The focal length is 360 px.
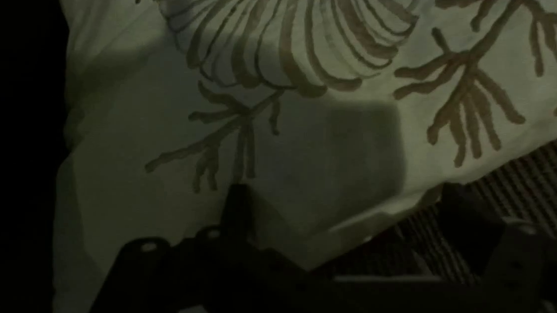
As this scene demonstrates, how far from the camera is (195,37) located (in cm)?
18.3

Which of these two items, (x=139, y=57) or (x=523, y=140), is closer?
(x=523, y=140)

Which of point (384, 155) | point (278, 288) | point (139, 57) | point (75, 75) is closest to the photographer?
point (278, 288)

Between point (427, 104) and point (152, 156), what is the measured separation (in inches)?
4.84

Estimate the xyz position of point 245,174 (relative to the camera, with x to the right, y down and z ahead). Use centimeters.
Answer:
(-1.4, 0.7, 15.4)

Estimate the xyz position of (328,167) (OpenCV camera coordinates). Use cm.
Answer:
(2.0, 0.4, 14.8)

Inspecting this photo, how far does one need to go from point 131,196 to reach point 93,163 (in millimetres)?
34

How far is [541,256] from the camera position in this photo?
0.099 m

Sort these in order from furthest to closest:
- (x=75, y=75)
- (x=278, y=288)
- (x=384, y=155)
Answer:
1. (x=75, y=75)
2. (x=384, y=155)
3. (x=278, y=288)

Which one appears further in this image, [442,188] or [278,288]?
[442,188]

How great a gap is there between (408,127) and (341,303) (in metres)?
0.092

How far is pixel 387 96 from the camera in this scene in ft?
0.493

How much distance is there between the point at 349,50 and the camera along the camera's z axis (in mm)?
156

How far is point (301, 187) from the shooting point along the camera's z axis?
14.9 centimetres

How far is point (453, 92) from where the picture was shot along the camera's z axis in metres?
0.148

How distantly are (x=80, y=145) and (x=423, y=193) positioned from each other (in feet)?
0.565

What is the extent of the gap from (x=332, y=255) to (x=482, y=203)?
61mm

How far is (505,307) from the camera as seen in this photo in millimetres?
76

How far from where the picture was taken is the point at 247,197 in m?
0.147

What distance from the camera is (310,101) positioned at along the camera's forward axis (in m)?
0.154

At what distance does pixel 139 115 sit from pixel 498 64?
161 millimetres

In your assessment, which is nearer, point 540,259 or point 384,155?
point 540,259

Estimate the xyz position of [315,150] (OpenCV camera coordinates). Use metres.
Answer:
(0.015, -0.002, 0.150)
